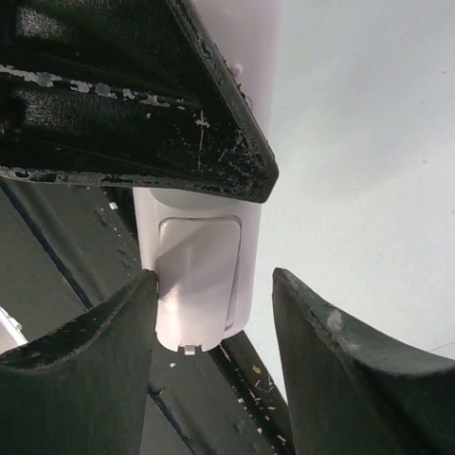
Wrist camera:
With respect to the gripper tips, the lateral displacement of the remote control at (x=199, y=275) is 5 mm to the left.
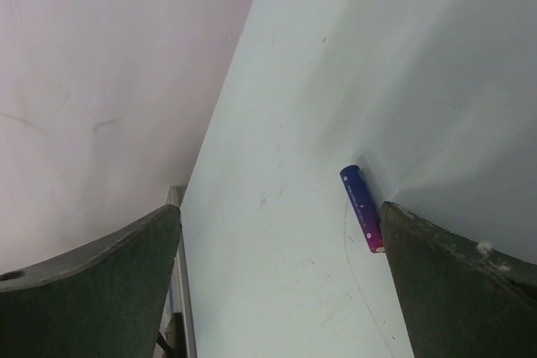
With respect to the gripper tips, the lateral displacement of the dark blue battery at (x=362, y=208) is 38 mm to the right.
